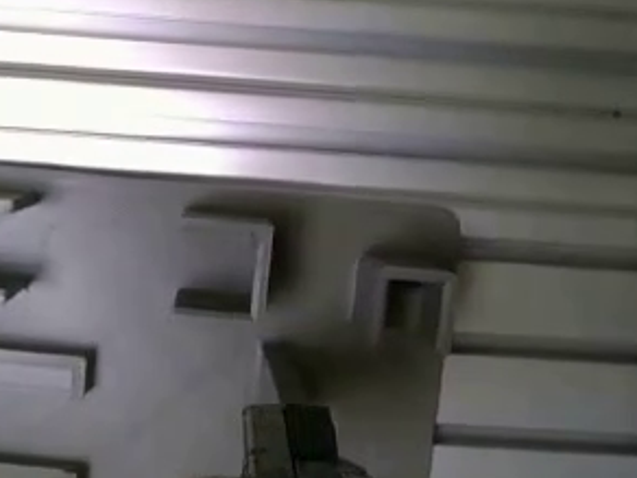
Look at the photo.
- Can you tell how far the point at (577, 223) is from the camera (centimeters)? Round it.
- Roughly 37 centimeters from the viewpoint.
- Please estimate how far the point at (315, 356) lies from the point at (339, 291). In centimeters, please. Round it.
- It comes to 3 centimeters.
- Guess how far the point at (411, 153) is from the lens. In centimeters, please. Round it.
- 36 centimeters.
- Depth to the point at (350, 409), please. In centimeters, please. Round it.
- 36 centimeters or so.
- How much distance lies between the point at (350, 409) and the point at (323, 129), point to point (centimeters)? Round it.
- About 11 centimeters, straight-line.
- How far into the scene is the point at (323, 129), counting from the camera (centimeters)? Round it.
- The depth is 35 centimeters.
